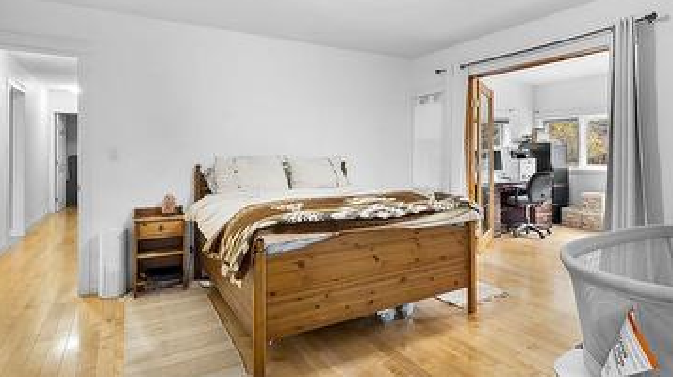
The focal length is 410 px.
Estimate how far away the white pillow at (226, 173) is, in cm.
365.2
